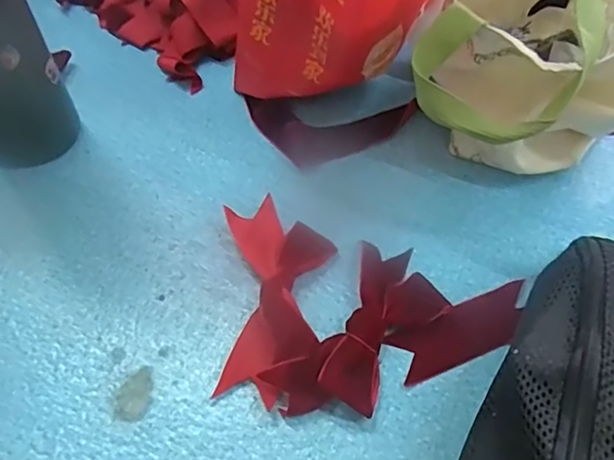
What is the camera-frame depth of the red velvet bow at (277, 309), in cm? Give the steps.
Opposite edges: (273, 202), (261, 397)
True span across the line of sight ≈ 14.0 cm
Span in the image = √((273 − 261)² + (397 − 202)²) = 195 px
Focal length ≈ 560 px
Distance from the camera = focal length × true span / span in the image = 560 × 14.0 / 195 = 40.2 cm
